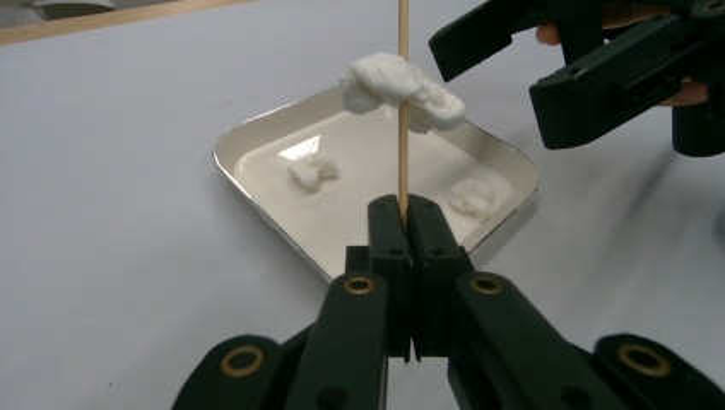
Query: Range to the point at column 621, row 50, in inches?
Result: 4.0 inches
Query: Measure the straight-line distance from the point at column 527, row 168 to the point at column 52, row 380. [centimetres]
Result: 24.8 centimetres
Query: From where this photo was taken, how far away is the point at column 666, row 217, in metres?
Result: 0.230 metres
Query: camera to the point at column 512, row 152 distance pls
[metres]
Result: 0.233 metres
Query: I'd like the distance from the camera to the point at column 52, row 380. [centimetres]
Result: 13.5 centimetres
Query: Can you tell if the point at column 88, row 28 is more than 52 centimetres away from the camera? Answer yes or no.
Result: no
